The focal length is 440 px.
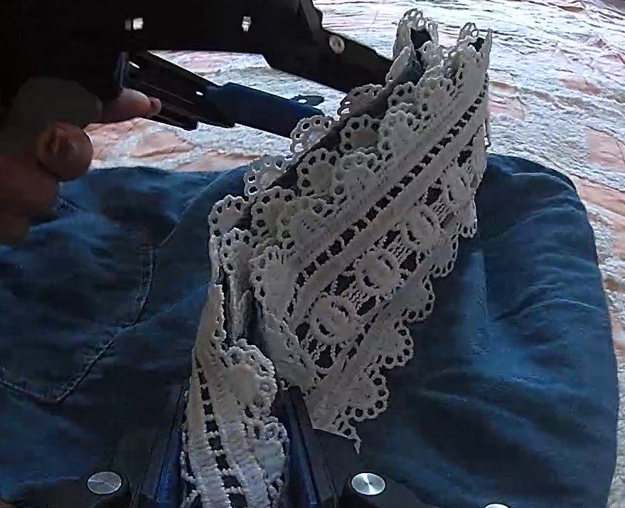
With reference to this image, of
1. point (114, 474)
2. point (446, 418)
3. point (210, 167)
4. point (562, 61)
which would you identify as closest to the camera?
point (114, 474)

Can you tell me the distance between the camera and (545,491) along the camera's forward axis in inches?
4.13

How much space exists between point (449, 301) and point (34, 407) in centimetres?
16.8

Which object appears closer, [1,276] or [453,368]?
[453,368]

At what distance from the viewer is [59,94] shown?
0.109 metres

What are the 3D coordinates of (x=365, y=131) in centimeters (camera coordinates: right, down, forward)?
(1.7, -3.6, 12.6)

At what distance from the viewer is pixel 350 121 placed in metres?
0.127

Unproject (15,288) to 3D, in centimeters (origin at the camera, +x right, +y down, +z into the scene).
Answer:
(-13.8, 1.4, 17.0)

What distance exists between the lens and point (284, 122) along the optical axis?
20.2 cm

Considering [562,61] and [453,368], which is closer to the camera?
[453,368]

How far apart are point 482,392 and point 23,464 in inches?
6.70

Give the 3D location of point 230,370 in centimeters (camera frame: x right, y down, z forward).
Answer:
(-2.1, 3.0, 10.7)

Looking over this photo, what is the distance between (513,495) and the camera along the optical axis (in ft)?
0.348

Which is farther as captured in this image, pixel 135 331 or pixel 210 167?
pixel 210 167

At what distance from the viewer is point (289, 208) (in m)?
0.124

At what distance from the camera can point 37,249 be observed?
0.601 ft

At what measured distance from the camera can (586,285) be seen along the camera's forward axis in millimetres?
144

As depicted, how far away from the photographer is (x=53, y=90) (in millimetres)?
108

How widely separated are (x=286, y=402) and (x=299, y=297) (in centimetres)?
2.8

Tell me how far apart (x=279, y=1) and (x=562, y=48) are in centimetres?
48.1

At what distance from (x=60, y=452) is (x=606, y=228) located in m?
0.280

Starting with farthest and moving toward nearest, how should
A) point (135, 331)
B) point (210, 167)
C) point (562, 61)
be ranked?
1. point (562, 61)
2. point (210, 167)
3. point (135, 331)

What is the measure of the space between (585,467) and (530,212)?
0.105 meters
